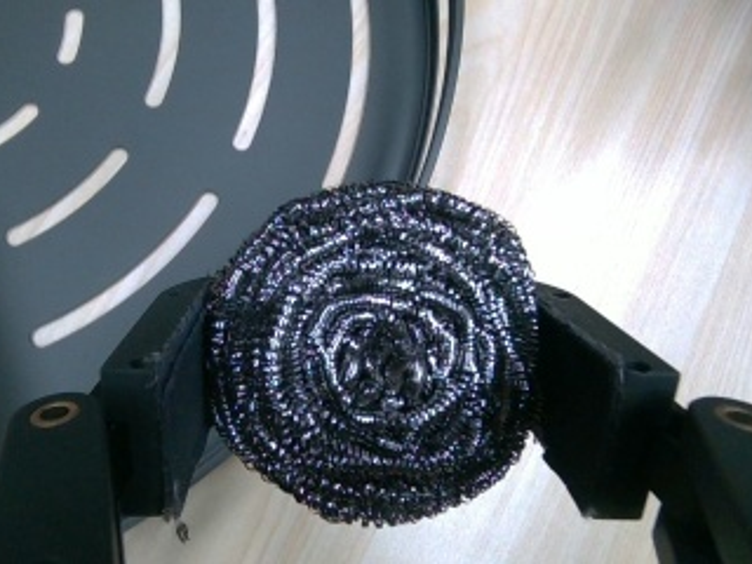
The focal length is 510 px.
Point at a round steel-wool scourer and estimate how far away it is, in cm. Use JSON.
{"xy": [374, 325], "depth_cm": 8.1}
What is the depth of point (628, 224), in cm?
21.5
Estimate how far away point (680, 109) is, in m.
0.226
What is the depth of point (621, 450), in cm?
7.1
